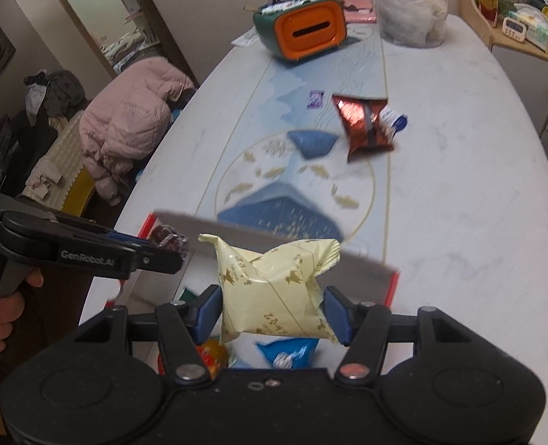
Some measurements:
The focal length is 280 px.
pixel (271, 87) camera range	57.4 centimeters
pixel (76, 55) z-depth	137.8 centimeters
camera range to pixel (97, 164)	100.9 centimeters
lens-to-pixel (440, 51) distance	50.7 centimeters
pixel (322, 20) vs pixel (140, 105) nearer camera	pixel (322, 20)
pixel (250, 78) z distance from camera	62.3 centimeters
true distance pixel (250, 78) to pixel (97, 164)	80.7 centimeters
